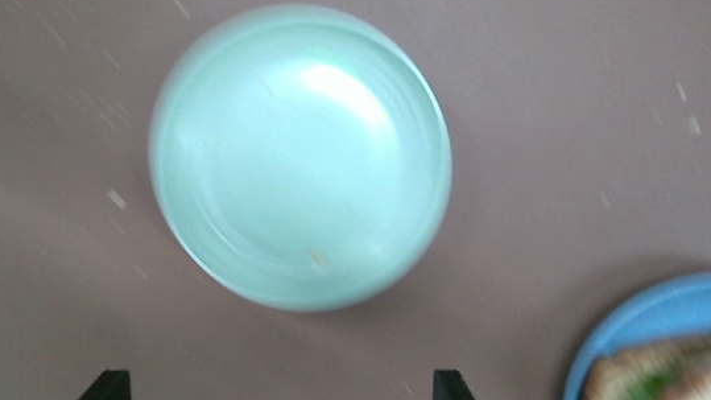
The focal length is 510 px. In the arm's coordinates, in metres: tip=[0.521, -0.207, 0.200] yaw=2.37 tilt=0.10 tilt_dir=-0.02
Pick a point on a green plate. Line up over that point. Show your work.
Green plate: pixel (301, 155)
Where the gripper would land: (323, 227)
Error right in the picture ≈ -0.016 m
Error up in the picture ≈ 0.052 m
Picture right, in the arm's axes = (cos(yaw), sin(yaw)) = (cos(2.37), sin(2.37)) = (-0.717, 0.697)
Picture up, in the arm's axes = (-sin(yaw), cos(yaw)) = (-0.697, -0.717)
Move = error right × picture right + error up × picture up = -0.016 × (-0.717, 0.697) + 0.052 × (-0.697, -0.717) = (-0.025, -0.048) m
New position = tip + move = (0.521, -0.207) + (-0.025, -0.048) = (0.496, -0.255) m
Length of the move = √((-0.025)² + (-0.048)²) = 0.054 m
Already lined up (within 0.02 m)? 0.054 ≥ 0.02, so no
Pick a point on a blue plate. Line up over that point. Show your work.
Blue plate: pixel (629, 339)
Where the gripper would land: (323, 227)
Error right in the picture ≈ 0.217 m
Error up in the picture ≈ -0.081 m
Picture right, in the arm's axes = (cos(yaw), sin(yaw)) = (cos(2.37), sin(2.37)) = (-0.717, 0.697)
Picture up, in the arm's axes = (-sin(yaw), cos(yaw)) = (-0.697, -0.717)
Move = error right × picture right + error up × picture up = 0.217 × (-0.717, 0.697) + (-0.081) × (-0.697, -0.717) = (-0.099, 0.209) m
New position = tip + move = (0.521, -0.207) + (-0.099, 0.209) = (0.422, 0.002) m
Length of the move = √((-0.099)² + 0.209²) = 0.231 m
Already lined up (within 0.02 m)? 0.231 ≥ 0.02, so no
